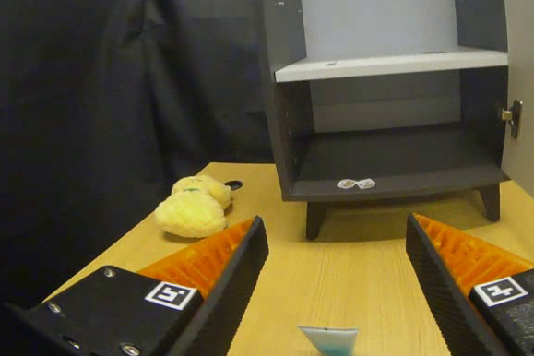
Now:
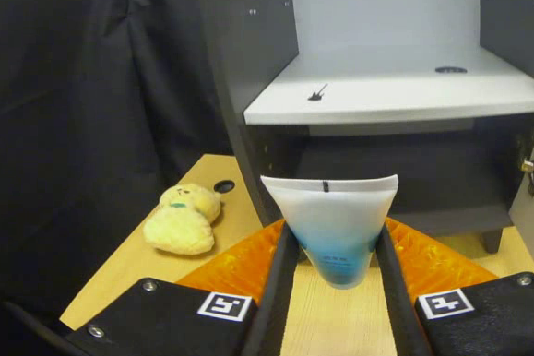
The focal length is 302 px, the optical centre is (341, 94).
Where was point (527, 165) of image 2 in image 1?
[506, 114]
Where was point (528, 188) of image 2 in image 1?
[511, 134]
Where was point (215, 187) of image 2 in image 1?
[225, 183]
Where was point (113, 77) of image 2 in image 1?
[126, 87]
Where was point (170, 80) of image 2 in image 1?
[179, 94]
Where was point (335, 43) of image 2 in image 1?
[339, 46]
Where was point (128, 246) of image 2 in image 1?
[133, 234]
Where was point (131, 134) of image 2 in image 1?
[139, 142]
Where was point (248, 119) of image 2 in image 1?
[279, 78]
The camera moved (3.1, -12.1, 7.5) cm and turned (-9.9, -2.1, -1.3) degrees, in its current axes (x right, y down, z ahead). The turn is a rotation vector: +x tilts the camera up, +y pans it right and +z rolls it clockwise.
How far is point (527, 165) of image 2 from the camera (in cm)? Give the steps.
Match in image 1: (506, 114)
Lens distortion: too large to triangulate
Depth by eye ≈ 29.2 cm
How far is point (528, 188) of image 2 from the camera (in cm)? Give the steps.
Match in image 1: (511, 134)
Lens distortion: too large to triangulate
Depth by eye ≈ 29.4 cm
